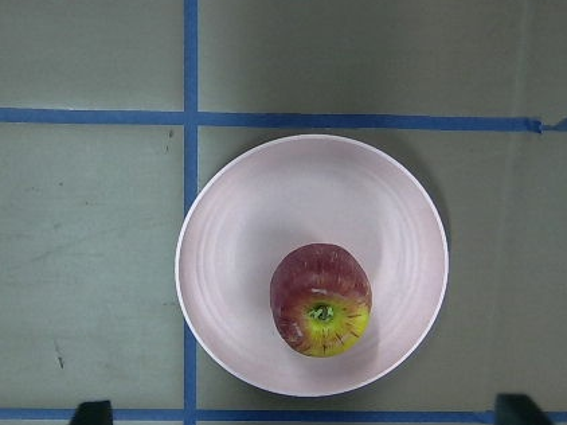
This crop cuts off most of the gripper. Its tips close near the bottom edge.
the plate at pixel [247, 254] L/R of the jaws: Left
TCP lateral offset to the apple: Right 4 cm
the apple forward distance from tips along the gripper's axis: 25 cm
